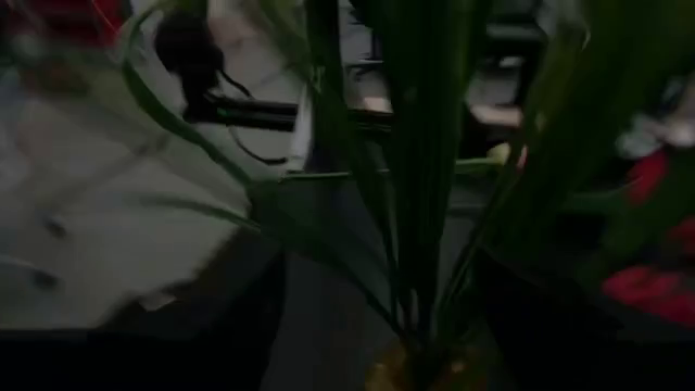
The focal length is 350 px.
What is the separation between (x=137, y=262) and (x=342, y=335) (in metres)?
1.519

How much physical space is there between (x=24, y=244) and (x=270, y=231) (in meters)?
1.881

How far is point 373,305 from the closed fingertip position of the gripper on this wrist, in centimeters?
18.6

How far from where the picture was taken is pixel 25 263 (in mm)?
1435

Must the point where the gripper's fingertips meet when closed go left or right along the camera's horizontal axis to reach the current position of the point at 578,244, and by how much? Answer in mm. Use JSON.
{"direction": "right", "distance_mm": 206}

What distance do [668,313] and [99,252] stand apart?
6.102 feet

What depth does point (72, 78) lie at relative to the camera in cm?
334.0

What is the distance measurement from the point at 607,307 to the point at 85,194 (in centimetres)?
237.3

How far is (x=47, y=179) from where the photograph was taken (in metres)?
2.055

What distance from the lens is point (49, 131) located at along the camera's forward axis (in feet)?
8.530

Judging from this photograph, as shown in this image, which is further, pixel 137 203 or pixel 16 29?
pixel 16 29

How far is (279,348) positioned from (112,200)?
2013 mm

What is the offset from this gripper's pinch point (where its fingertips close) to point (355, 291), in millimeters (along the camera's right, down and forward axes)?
(-7, 60, 185)

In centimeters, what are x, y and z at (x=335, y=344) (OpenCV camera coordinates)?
(-1.2, 10.7, 25.4)

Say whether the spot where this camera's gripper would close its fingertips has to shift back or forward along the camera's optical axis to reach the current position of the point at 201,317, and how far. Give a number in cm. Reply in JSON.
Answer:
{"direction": "back", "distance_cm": 4.8}

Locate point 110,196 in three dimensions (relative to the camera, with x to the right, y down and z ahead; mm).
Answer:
(-1310, -7, 1894)

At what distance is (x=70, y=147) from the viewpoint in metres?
2.394

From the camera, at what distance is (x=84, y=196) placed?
190.3 centimetres

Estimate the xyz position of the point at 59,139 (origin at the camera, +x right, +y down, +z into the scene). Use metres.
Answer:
(-2.095, -0.415, 2.493)

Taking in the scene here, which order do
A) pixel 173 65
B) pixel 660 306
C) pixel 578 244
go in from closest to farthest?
pixel 660 306
pixel 578 244
pixel 173 65

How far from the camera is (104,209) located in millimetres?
1793

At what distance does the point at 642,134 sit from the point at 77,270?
185.2cm

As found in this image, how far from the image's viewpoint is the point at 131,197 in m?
1.878

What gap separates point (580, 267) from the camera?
0.308 m

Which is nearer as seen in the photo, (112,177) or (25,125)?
(112,177)

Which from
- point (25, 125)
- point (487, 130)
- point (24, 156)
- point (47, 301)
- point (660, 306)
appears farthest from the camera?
point (25, 125)

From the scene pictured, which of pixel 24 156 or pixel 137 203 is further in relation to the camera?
pixel 24 156
